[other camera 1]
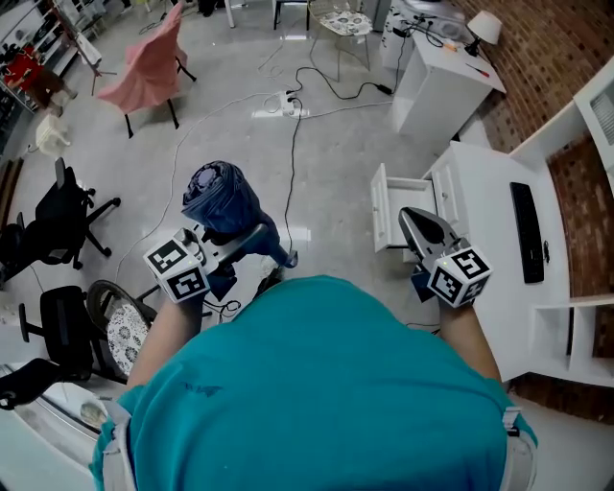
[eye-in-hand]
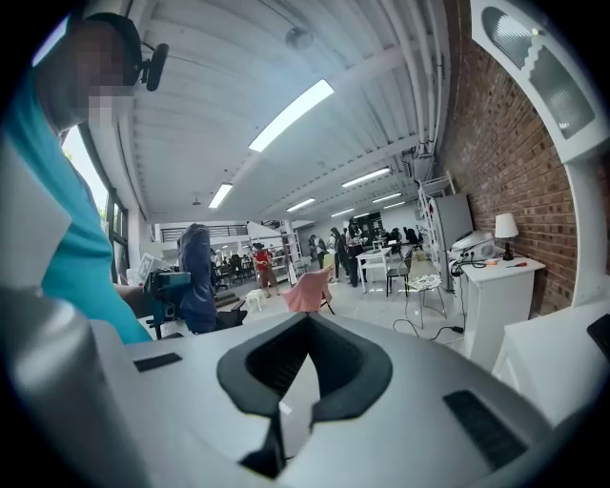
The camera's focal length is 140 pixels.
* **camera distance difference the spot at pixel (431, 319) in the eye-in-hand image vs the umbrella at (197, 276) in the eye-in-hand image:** 108 centimetres.
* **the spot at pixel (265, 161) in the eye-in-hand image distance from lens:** 250 centimetres.
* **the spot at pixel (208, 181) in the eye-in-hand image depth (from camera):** 254 centimetres.
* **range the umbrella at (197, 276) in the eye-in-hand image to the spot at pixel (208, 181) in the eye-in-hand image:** 327 centimetres.
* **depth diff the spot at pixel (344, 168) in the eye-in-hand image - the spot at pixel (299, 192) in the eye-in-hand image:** -98 centimetres.
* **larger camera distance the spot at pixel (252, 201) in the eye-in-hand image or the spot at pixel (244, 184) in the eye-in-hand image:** The spot at pixel (252, 201) in the eye-in-hand image.
